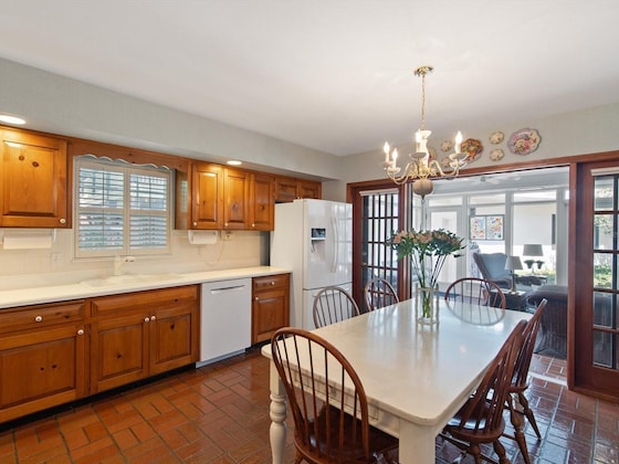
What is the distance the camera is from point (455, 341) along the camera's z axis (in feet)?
6.30

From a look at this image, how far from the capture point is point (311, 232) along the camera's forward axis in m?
3.92

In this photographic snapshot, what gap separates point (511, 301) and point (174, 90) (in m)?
5.05

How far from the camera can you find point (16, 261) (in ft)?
8.20

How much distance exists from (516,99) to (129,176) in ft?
11.4

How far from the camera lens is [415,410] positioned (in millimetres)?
1163

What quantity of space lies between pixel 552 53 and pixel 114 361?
3699 millimetres

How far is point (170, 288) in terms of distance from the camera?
2928 millimetres

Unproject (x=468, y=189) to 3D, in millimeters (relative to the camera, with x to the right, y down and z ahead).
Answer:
(3210, -865, 6930)

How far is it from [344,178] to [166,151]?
2.42 m

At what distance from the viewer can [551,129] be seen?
3124mm

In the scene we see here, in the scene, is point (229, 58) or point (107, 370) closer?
point (229, 58)

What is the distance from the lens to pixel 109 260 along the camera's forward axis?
3038mm

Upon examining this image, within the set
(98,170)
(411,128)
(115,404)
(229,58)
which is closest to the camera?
(229,58)

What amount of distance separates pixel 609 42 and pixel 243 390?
338 cm

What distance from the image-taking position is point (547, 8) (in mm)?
1647

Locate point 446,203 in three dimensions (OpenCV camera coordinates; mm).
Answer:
(2977, -617, 7445)

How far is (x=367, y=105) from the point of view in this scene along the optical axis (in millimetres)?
2843

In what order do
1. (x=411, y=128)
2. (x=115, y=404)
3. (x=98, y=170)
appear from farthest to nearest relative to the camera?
(x=411, y=128) > (x=98, y=170) > (x=115, y=404)

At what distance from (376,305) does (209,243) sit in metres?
1.96

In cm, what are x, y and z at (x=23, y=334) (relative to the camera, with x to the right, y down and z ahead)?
(-192, 69, 213)

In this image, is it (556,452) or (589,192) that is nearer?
(556,452)

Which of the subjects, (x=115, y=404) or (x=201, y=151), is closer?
(x=115, y=404)
